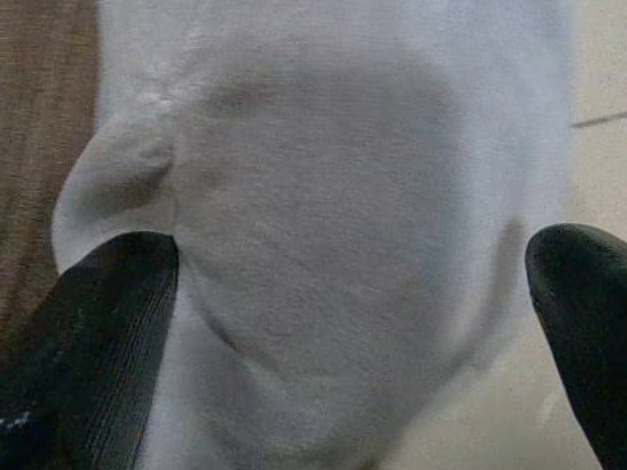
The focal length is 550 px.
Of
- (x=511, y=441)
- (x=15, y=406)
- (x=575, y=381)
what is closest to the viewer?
(x=15, y=406)

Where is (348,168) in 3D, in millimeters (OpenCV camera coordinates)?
(6, -11, 94)

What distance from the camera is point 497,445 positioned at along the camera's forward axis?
17.23 inches

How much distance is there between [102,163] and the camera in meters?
0.10

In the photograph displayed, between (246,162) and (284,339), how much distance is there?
0.03 metres

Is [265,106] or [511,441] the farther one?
[511,441]

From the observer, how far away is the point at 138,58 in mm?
103

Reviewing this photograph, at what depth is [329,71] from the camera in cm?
9.3

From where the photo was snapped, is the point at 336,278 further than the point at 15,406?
Yes

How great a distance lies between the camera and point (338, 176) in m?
0.09

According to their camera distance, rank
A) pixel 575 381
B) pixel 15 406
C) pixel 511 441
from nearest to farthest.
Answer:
pixel 15 406
pixel 575 381
pixel 511 441

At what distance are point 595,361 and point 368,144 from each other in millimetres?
49

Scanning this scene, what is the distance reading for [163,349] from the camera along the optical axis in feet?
0.29

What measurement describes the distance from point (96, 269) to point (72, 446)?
28mm

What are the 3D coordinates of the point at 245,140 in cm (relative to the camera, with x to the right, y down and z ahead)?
(-1.2, -1.6, 9.3)

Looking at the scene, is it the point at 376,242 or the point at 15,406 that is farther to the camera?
the point at 376,242

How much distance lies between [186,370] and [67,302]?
0.088ft

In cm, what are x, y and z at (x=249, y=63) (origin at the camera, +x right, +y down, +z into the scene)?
(-1.1, -3.0, 9.3)

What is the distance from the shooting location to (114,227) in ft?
0.34

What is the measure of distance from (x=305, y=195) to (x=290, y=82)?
2.0cm

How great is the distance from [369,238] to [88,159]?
0.05 meters

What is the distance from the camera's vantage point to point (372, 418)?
0.351 ft

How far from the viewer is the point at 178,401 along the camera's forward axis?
0.308 ft
